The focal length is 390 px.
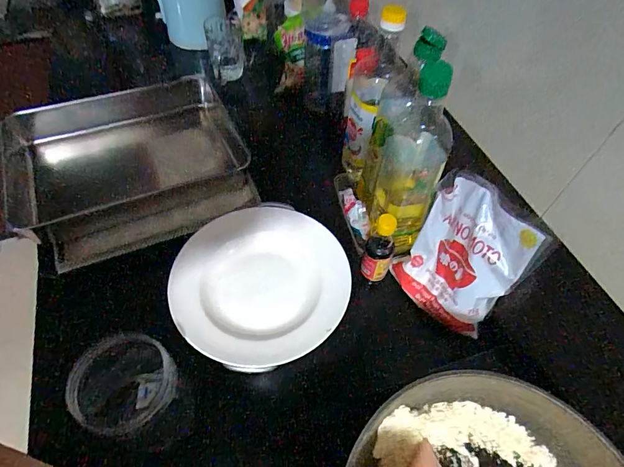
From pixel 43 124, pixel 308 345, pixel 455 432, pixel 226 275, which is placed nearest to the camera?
pixel 455 432

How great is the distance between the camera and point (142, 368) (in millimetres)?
484

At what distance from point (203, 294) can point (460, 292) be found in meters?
0.33

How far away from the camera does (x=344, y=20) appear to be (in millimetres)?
789

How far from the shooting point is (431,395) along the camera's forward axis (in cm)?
35.5

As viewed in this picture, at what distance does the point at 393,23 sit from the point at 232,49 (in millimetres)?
502

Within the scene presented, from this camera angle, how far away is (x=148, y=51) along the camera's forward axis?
1.24 metres

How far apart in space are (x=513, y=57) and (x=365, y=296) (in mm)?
363

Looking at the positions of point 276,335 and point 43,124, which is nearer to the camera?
point 276,335

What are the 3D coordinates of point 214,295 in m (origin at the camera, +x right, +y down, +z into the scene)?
(-0.123, 0.078, 0.486)

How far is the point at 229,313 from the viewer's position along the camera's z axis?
18.66 inches

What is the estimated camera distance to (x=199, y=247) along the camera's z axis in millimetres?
509

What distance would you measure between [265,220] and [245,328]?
152 mm

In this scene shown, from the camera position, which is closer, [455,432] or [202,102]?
[455,432]

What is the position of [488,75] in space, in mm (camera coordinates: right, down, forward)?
(200, -180, 439)

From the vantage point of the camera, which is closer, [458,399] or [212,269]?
[458,399]

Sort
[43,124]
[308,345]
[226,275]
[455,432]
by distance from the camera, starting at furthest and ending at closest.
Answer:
[43,124], [226,275], [308,345], [455,432]

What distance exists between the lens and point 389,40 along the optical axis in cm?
54.0

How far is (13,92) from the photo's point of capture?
54.07 inches

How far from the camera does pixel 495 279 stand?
47.8 centimetres

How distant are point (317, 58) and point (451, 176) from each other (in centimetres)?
44.1

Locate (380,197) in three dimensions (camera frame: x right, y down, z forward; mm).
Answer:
(106, -56, 602)

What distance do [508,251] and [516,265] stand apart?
1.8 cm
